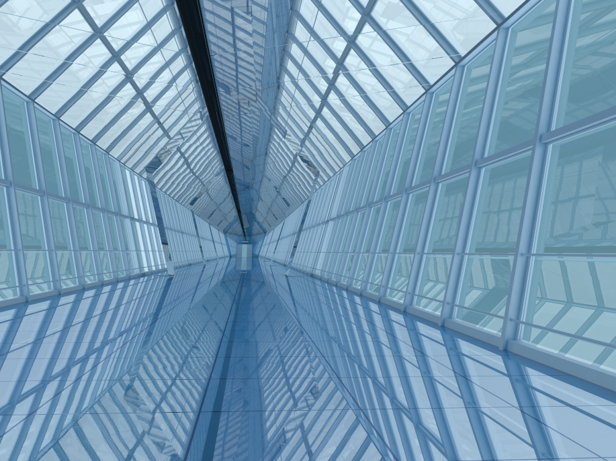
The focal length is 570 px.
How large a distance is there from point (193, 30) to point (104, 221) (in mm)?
13937

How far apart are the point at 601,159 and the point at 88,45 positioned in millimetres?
37538

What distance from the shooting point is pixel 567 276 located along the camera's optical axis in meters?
34.2

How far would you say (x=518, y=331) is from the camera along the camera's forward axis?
21.2ft

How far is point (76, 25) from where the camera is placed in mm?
7290

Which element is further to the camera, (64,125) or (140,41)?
(64,125)

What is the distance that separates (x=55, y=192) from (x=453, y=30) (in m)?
26.2

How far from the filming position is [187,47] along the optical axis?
7338mm

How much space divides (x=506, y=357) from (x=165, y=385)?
3.22m

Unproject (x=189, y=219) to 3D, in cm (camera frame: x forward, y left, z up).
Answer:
(4331, 874, 84)

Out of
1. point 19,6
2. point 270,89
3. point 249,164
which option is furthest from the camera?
point 249,164

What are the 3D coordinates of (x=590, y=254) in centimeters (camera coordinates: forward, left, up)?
(523, -245, -19)

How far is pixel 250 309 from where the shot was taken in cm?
1065

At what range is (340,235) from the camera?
67.3 ft

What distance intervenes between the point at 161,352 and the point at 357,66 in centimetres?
572

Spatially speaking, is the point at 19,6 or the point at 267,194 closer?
the point at 19,6

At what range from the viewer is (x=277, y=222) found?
63066mm

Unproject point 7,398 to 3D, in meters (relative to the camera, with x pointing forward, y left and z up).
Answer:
(4.26, 2.00, -1.07)

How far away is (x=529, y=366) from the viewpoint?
18.4ft

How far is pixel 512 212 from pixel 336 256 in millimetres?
14983

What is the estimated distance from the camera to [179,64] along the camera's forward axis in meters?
8.16

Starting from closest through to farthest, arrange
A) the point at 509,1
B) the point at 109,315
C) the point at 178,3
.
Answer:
the point at 178,3 → the point at 509,1 → the point at 109,315

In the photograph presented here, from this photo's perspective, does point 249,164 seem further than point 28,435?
Yes
